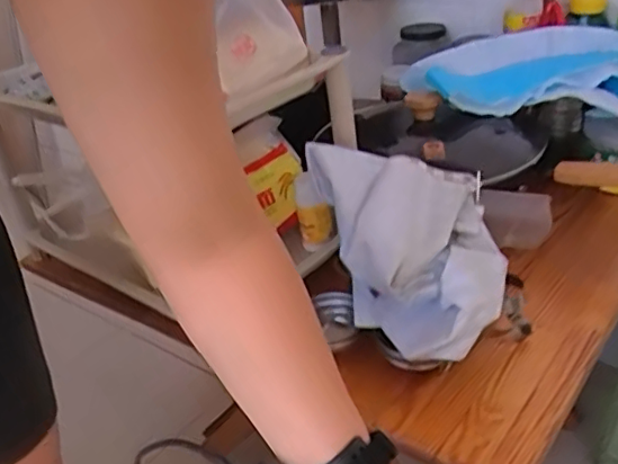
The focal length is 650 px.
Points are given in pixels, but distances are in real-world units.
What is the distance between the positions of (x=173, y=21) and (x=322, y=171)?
0.382 meters

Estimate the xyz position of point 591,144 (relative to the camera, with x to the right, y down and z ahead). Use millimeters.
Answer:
(401, -124, 919)

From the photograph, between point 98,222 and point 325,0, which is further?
point 325,0

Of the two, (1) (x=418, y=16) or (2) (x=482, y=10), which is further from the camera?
(1) (x=418, y=16)

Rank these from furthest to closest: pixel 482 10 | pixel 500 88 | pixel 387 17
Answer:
pixel 387 17 > pixel 482 10 > pixel 500 88

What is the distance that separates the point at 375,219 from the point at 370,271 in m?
0.051

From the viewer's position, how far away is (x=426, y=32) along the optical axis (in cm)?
116.3

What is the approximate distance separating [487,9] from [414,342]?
684 mm

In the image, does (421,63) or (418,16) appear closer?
(421,63)

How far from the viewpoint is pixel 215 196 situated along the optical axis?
352mm

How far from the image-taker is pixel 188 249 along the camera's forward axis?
368mm

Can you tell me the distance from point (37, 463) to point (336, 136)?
45.9cm

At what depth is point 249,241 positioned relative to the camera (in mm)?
381

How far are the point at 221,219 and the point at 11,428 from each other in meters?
0.318

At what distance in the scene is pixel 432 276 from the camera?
0.629 meters

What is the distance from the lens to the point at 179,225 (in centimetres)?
35.6

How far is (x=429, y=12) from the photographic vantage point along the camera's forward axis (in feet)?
3.897

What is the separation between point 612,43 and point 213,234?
78.4cm

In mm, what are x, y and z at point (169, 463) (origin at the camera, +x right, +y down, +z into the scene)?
(-246, 407, 1139)

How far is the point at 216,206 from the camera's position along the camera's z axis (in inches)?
14.01

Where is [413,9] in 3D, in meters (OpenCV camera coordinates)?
(0.196, -0.416, 1.212)

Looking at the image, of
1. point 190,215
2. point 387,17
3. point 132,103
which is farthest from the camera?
point 387,17

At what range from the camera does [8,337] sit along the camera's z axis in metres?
0.552
